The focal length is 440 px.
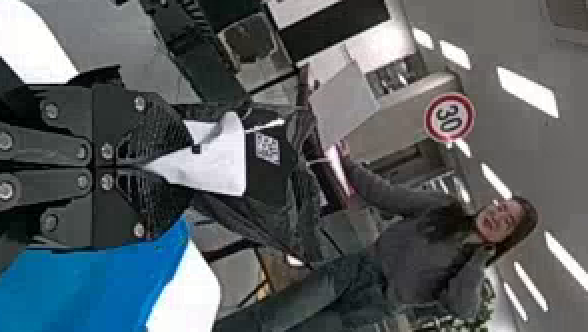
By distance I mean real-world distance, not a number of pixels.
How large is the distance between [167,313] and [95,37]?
2207 mm

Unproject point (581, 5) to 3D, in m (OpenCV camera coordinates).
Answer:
(1.844, -1.037, 2.627)

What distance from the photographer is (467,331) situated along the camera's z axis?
722.2 cm

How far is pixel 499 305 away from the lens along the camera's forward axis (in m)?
7.227

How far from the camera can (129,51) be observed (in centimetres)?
277.3

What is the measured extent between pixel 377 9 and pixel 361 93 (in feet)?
20.536

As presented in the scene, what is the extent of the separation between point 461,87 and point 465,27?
1.284 meters

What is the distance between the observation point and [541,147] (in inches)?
166.24

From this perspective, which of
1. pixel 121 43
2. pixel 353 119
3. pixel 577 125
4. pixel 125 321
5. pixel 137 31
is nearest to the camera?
pixel 125 321

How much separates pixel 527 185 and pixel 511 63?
1.602 meters

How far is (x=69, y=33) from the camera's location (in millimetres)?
2262

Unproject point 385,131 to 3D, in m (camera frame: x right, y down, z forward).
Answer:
(1.362, -0.520, 6.376)

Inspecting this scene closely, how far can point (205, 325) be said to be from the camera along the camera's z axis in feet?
2.510

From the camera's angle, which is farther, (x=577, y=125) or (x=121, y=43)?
(x=577, y=125)

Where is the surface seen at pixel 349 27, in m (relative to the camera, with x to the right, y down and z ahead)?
(0.945, -2.360, 7.298)

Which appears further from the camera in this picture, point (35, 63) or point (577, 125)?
point (577, 125)

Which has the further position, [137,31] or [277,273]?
[137,31]

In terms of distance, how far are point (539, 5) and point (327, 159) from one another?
9.101 ft

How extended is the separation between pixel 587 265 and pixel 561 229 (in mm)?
444

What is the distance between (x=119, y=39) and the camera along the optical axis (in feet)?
8.900

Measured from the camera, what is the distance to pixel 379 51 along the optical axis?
738.3 cm

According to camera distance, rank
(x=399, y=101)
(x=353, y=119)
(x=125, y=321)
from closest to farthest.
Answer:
(x=125, y=321)
(x=353, y=119)
(x=399, y=101)

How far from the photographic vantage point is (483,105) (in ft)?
17.746
